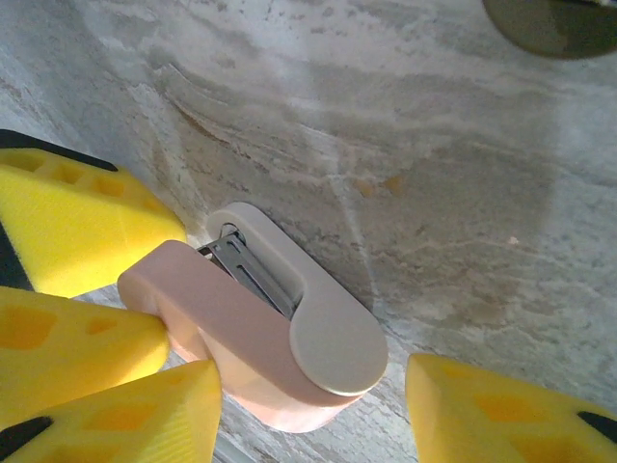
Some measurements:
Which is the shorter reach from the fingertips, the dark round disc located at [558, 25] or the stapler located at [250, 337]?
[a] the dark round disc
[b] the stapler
b
